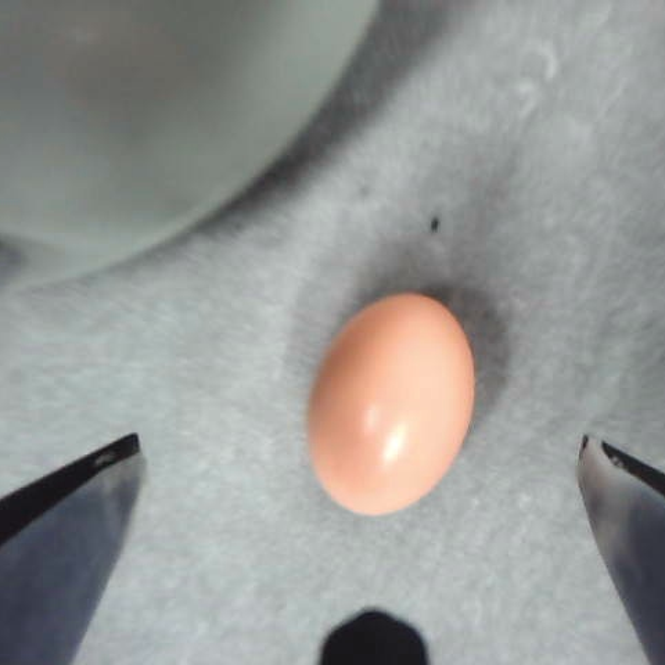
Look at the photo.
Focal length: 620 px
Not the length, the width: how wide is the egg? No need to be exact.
4 centimetres
